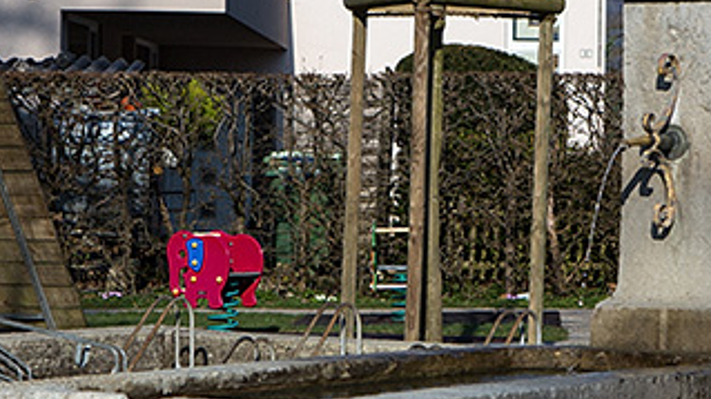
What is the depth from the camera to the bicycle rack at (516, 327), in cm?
973.8
